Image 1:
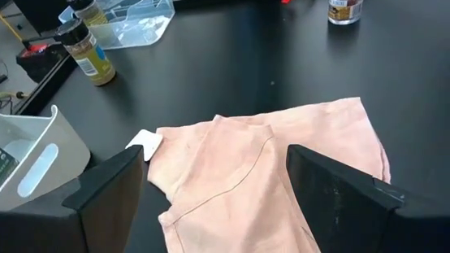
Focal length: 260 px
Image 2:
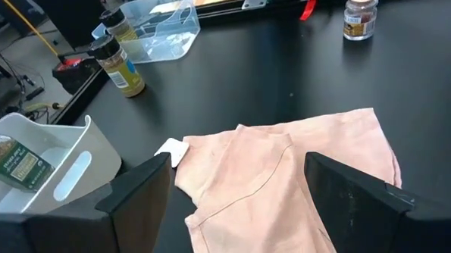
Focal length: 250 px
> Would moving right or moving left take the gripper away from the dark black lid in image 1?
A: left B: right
B
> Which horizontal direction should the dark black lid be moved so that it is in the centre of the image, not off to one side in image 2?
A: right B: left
A
